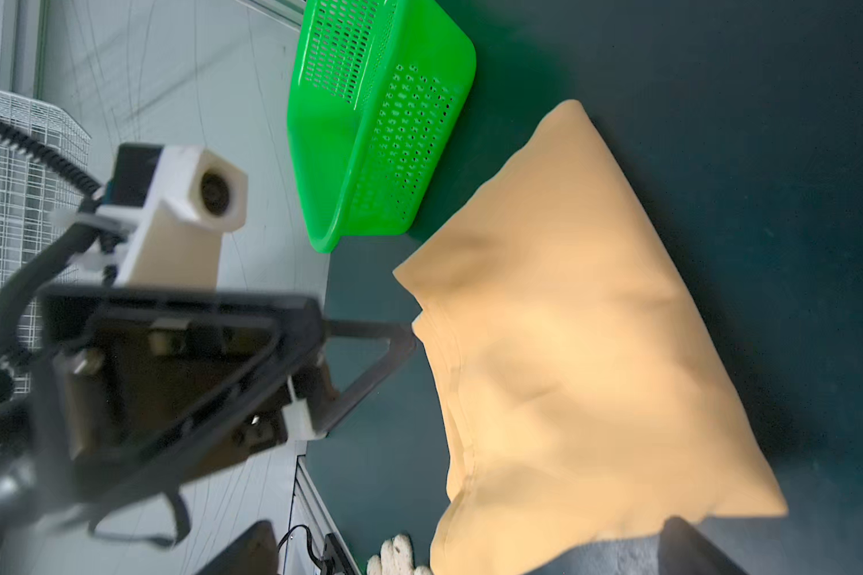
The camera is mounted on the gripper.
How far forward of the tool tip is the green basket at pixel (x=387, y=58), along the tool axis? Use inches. 11.0 inches
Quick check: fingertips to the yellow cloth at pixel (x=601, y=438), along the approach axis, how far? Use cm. 8.1 centimeters
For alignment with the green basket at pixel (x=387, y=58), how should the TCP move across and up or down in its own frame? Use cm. 5.3 centimeters left and 12.2 centimeters up
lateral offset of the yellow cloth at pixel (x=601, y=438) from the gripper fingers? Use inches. 2.7 inches right
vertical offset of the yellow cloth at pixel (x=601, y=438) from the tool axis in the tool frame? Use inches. 1.7 inches down
